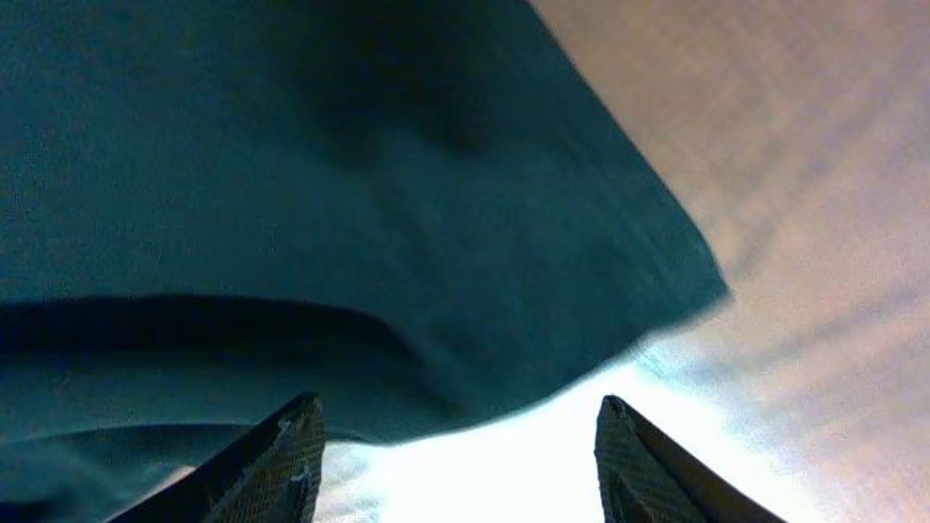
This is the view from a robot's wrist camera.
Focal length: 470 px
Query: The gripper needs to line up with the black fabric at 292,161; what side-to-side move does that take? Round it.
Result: left by 6 centimeters
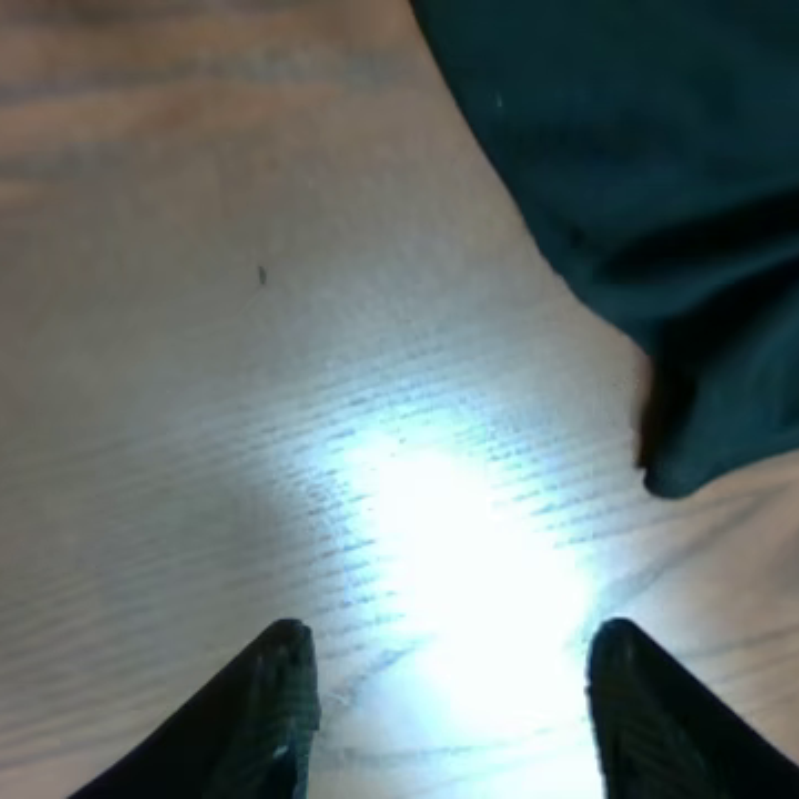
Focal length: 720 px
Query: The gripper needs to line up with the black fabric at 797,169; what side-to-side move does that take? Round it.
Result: right by 12 centimeters
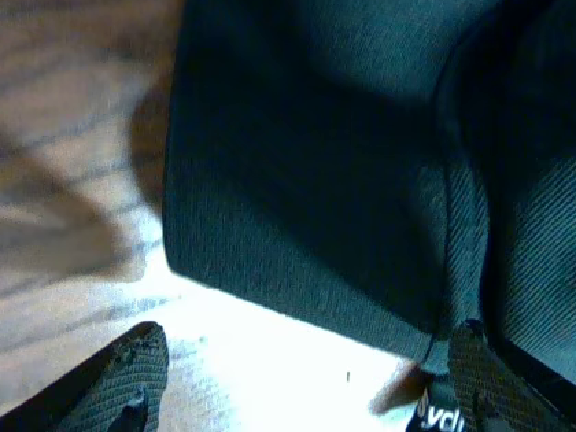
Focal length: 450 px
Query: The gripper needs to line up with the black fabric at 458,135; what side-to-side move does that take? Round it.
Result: right by 4 centimeters
